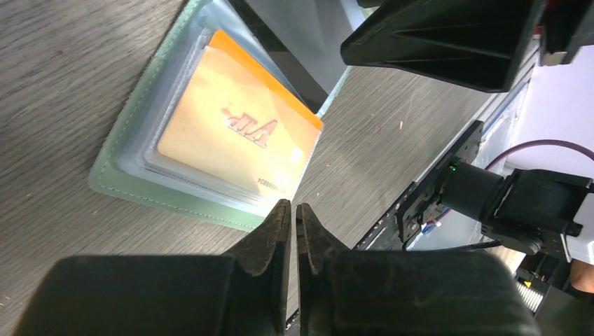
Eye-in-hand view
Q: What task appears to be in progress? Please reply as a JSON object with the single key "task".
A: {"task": "handling flat, card-like items in a container with robotic grippers"}
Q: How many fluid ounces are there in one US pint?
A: 16 US fluid ounces
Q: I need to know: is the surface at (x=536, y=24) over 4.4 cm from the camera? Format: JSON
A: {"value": true}
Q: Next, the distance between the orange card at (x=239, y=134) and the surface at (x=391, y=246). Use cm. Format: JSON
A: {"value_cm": 30.0}
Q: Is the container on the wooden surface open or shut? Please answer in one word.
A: Open
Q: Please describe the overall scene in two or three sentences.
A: A pale green tray-like container rests on a grey-brown wooden surface, holding a flat orange item with faint lettering and a dark grey flat item. Black gripper fingers extend from the bottom edge of the image, and further black mechanical parts are visible at the upper right and right. A bright white area lies beyond the edge of the wooden surface.
